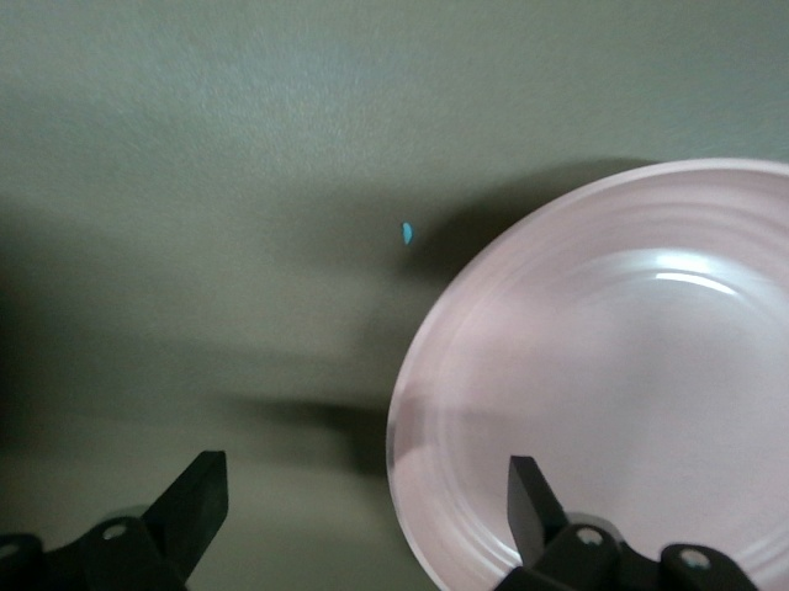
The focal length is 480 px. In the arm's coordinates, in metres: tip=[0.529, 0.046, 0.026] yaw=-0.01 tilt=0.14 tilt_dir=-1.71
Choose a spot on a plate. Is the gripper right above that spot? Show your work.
Plate: pixel (609, 345)
Going straight down, the gripper lands at: (374, 433)
Error right in the picture ≈ 0.092 m
Error up in the picture ≈ 0.038 m
Picture right, in the arm's axes = (cos(yaw), sin(yaw)) = (cos(-0.01), sin(-0.01)) = (1.000, -0.010)
Picture up, in the arm's axes = (-sin(yaw), cos(yaw)) = (0.010, 1.000)
Move = error right × picture right + error up × picture up = 0.092 × (1.000, -0.010) + 0.038 × (0.010, 1.000) = (0.092, 0.037) m
Goal = tip + move = (0.529, 0.046) + (0.092, 0.037) = (0.621, 0.083) m
Distance to move = √(0.092² + 0.037²) = 0.099 m
Lined up (within 0.02 m)? 0.099 ≥ 0.02, so no
